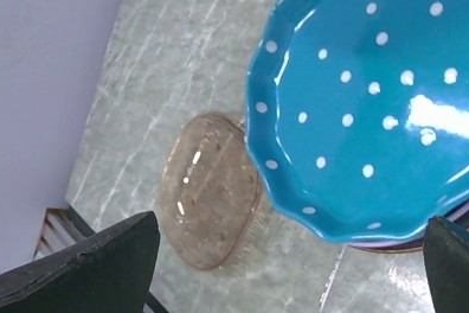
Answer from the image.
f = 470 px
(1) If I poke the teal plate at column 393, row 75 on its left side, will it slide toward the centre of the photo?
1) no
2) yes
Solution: 1
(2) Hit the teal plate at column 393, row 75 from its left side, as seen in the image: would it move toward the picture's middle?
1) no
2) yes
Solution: 1
